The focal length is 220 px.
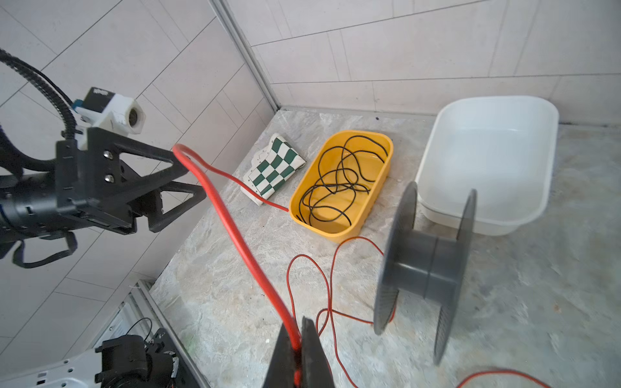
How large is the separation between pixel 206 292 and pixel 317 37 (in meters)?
0.660

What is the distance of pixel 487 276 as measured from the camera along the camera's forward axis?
33.4 centimetres

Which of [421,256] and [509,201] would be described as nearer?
[421,256]

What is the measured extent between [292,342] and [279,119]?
2.566 ft

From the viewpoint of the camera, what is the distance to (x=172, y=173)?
0.210 metres

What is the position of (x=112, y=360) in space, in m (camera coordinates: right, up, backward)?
(-0.321, -0.242, -0.374)

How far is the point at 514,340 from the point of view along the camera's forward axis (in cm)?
29.1

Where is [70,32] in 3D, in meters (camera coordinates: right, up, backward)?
(-0.472, 0.345, -0.453)

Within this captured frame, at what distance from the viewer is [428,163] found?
41.4 centimetres

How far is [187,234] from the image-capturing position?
749 millimetres

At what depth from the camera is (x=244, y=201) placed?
65.0cm

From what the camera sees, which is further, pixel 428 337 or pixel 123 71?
pixel 123 71

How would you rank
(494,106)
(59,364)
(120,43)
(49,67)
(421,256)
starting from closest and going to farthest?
(421,256) < (59,364) < (494,106) < (49,67) < (120,43)

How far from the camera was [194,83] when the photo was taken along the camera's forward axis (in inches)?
25.25

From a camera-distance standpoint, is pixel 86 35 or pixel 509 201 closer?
pixel 509 201

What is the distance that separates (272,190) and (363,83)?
1.185 feet

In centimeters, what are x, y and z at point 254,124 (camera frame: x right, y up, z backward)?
(-16.9, 29.7, -82.3)

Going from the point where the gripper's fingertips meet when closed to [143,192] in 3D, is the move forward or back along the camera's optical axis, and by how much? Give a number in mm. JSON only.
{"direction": "forward", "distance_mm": 105}

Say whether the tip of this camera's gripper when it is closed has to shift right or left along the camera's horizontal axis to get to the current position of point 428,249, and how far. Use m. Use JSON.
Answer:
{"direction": "right", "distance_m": 0.152}

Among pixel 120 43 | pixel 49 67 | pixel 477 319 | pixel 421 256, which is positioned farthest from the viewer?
pixel 120 43

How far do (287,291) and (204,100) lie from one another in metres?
0.588

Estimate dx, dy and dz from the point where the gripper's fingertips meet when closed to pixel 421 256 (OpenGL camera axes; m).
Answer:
(0.143, -0.002, -0.158)

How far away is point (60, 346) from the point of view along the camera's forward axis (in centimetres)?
58.0

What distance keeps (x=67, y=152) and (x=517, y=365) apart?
543mm

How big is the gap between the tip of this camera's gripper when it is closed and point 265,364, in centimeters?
38.8

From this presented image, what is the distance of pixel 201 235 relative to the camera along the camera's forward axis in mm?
657

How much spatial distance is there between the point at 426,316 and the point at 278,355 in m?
0.358
